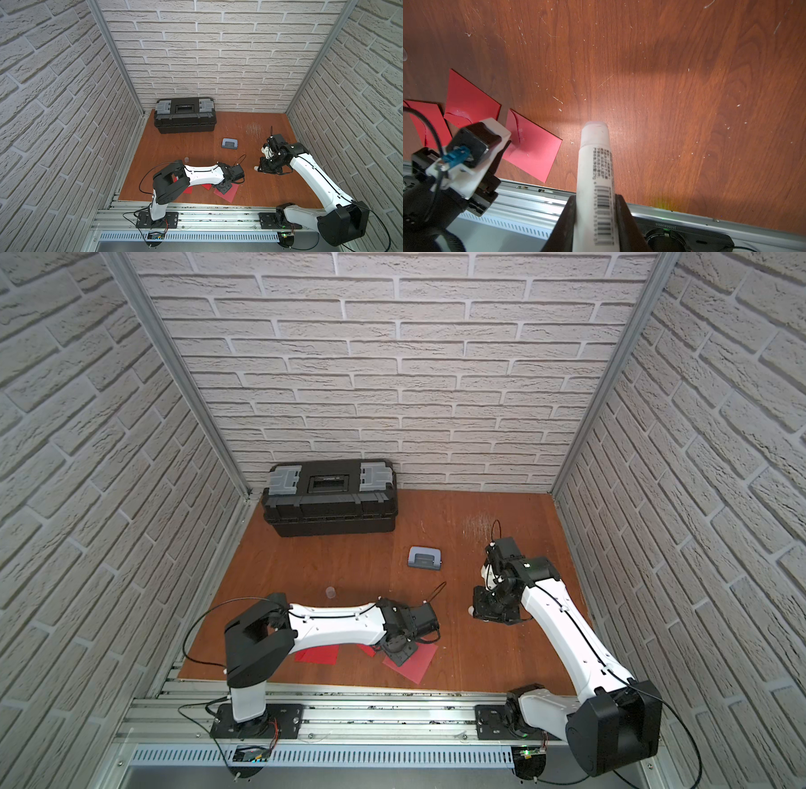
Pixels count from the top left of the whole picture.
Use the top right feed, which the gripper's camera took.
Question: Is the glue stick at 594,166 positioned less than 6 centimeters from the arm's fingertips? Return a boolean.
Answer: true

